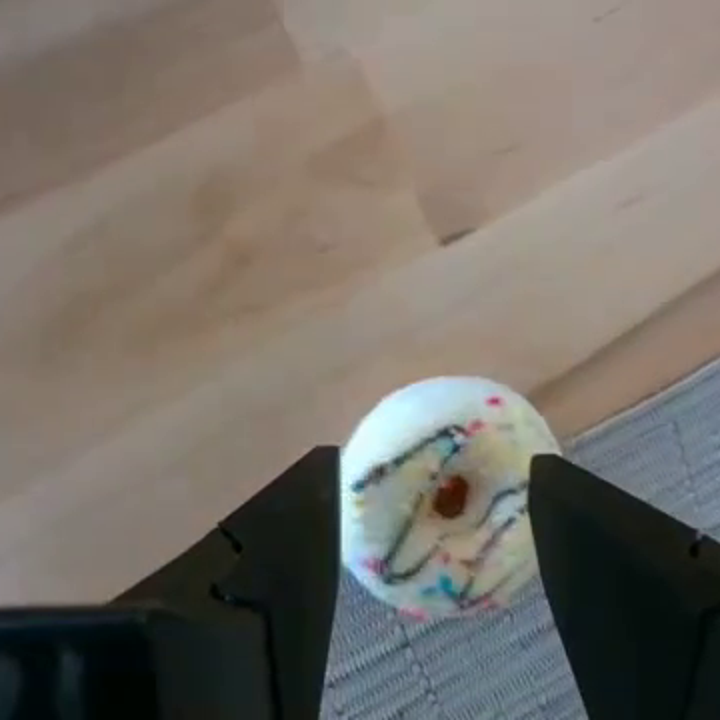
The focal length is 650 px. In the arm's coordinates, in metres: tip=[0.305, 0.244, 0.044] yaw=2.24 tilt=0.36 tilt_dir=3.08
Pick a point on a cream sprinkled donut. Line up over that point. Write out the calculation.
Cream sprinkled donut: pixel (445, 497)
Going straight down, the gripper lands at: (424, 463)
Gap right in the image ≈ 0.004 m
Gap up in the image ≈ -0.006 m
Image right, in the arm's axes = (cos(yaw), sin(yaw)) = (cos(2.24), sin(2.24)) = (-0.620, 0.784)
Image up, in the arm's axes = (-sin(yaw), cos(yaw)) = (-0.784, -0.620)
Move = gap right * image right + gap up * image up = 0.004 * (-0.620, 0.784) + (-0.006) * (-0.784, -0.620) = (0.002, 0.007) m
New position = tip + move = (0.305, 0.244) + (0.002, 0.007) = (0.307, 0.251) m
Length of the move = sqrt(0.002^2 + 0.007^2) = 0.007 m
Lined up to begin with (within 0.02 m)? 0.007 < 0.02, so yes
